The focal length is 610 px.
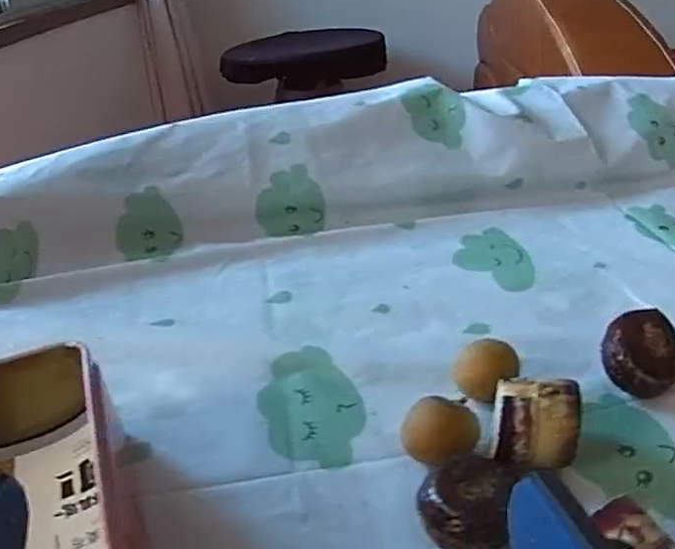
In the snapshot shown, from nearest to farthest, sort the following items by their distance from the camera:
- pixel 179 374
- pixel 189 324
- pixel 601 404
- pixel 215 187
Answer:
pixel 601 404
pixel 179 374
pixel 189 324
pixel 215 187

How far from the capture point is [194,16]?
235.7 cm

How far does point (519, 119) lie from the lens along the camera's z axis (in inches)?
15.89

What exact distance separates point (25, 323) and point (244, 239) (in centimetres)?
14.3

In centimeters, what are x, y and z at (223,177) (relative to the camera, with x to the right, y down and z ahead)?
(-7.2, -6.3, 38.0)

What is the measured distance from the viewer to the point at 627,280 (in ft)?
0.99

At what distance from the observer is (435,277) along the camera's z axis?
32.3 cm

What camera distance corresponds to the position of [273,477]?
0.698 ft

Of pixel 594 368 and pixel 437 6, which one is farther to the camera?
pixel 437 6

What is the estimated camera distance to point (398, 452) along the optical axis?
0.22 metres

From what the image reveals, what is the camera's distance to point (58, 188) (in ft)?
1.22

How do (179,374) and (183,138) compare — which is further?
(183,138)

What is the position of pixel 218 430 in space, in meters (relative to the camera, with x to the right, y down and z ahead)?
(-0.047, 0.063, 0.236)

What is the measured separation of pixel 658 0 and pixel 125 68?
2.20m

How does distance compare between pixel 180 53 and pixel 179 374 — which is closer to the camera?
pixel 179 374

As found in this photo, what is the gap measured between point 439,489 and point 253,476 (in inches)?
2.90

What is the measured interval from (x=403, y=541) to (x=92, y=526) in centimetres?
10.9

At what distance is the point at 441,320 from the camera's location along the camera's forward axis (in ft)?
0.95

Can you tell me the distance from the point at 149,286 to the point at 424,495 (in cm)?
22.0

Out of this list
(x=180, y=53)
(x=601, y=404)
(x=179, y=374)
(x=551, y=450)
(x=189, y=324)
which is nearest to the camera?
(x=551, y=450)

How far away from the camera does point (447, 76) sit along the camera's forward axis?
244.0 cm

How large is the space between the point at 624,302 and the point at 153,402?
23.5 centimetres

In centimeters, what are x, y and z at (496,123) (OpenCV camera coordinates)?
(11.1, -10.4, 40.1)
